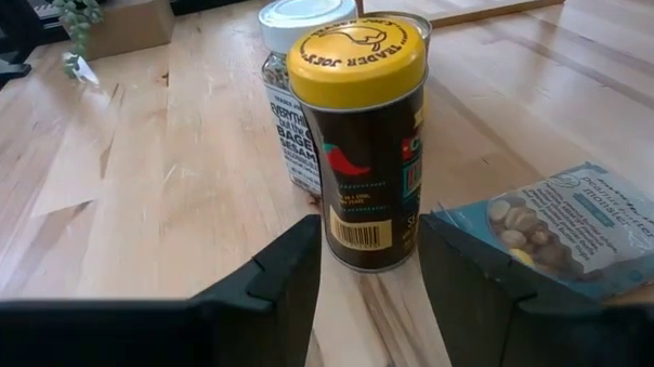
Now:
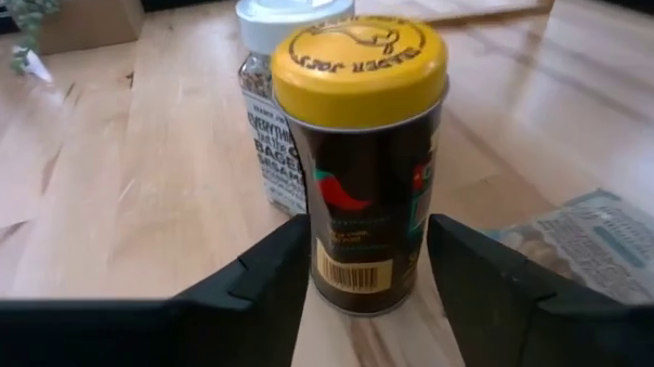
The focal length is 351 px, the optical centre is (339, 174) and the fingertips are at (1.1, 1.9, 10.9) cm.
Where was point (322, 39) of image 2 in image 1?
[326, 40]
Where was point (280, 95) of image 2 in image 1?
[295, 86]
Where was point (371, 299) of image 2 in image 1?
[376, 256]
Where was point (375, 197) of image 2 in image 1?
[373, 164]
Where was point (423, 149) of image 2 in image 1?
[409, 125]
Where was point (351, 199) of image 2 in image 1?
[353, 167]
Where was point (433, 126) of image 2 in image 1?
[416, 106]
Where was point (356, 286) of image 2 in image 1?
[363, 244]
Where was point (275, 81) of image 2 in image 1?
[290, 75]
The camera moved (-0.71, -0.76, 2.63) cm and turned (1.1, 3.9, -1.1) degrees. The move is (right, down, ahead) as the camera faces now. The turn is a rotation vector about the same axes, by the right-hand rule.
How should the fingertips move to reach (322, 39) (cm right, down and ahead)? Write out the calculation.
Match in image 1: (326, 40)
Lens distortion: small
With the camera's turn undone = (326, 40) rotated by (-1.1, -3.9, 1.1) degrees = (305, 47)
Disparity in x = 305 - 322 = -17 px
Pixels from centre = 305 - 339 = -34 px
Depth = (focal length · move right - pixels from centre · move ahead) / disparity = (351 · (-0.71) - (-34) · 2.63) / (-17) = (-249.21 - (-89.42)) / (-17) = -159.79 / (-17) = 9.4 cm
Right of the camera = (x - centre x) · depth / focal length = (322 - 339) · 9.4 / 351 = -0.5 cm
Down from the camera = (y - centre y) · depth / focal length = (39 - 174) · 9.4 / 351 = -3.6 cm
From the fingertips = (right, down, depth) - fingertips = (-0.5, -3.6, 9.4) - (1.1, 1.9, 10.9) = (-1.6, -5.5, -1.5) cm
If I closed now, would that point be between the fingertips? no
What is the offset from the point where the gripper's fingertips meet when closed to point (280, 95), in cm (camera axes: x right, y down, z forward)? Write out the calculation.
Match in image 1: (295, 86)
Lens distortion: small
With the camera's turn undone = (295, 86) rotated by (-1.1, -3.9, 1.1) degrees = (272, 91)
Disparity in x = 272 - 280 = -8 px, too small to triangulate
Estimated depth ≈ 9.2 cm
Right of the camera = (x - centre x) · depth / focal length = (280 - 339) · 9.2 / 351 = -1.5 cm
Down from the camera = (y - centre y) · depth / focal length = (95 - 174) · 9.2 / 351 = -2.1 cm
From the fingertips = (right, down, depth) - fingertips = (-1.5, -2.1, 9.2) - (1.1, 1.9, 10.9) = (-2.6, -4.0, -1.7) cm
If I closed now, would that point be between the fingertips? no
